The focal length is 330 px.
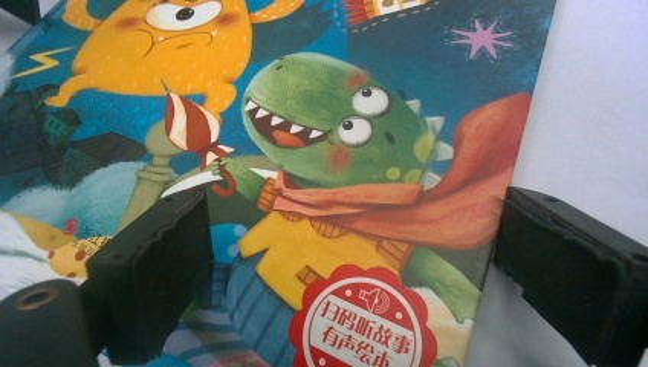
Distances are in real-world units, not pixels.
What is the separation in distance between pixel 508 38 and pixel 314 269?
10.3cm

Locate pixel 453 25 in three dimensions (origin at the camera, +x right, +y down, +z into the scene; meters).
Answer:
(0.048, -0.058, 0.121)

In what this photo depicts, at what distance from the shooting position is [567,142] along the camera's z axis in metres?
0.112

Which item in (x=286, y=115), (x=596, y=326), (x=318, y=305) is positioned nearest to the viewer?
(x=596, y=326)

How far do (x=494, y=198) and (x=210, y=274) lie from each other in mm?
78

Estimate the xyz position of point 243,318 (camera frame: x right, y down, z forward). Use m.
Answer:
(-0.020, 0.033, 0.082)

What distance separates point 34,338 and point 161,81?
9.6 centimetres

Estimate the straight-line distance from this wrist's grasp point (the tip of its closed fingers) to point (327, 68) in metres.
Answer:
0.047

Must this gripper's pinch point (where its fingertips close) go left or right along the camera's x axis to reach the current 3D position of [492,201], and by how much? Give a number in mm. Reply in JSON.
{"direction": "right", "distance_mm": 37}

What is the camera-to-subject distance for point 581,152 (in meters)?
0.111

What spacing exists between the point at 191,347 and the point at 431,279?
61 mm

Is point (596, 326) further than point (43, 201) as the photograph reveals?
No

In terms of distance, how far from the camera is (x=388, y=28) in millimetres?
123

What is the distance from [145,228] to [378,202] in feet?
0.186

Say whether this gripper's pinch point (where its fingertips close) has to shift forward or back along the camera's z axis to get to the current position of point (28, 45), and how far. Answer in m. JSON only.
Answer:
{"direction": "forward", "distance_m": 0.032}

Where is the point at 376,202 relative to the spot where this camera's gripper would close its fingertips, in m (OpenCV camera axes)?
(0.006, -0.001, -0.021)

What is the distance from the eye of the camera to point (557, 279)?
6.9 cm

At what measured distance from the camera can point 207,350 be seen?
0.261 feet

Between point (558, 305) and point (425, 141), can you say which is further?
point (425, 141)

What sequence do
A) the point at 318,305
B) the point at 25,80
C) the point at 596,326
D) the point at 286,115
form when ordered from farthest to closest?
the point at 25,80 > the point at 286,115 > the point at 318,305 > the point at 596,326

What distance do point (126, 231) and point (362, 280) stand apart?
0.054 metres

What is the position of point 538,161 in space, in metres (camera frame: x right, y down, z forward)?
(0.072, -0.007, 0.110)

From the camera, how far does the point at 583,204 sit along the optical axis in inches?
4.08

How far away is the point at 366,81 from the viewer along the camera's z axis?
110 mm

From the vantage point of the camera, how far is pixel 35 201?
10.0cm

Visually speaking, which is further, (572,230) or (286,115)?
(286,115)

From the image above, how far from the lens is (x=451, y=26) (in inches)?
4.77
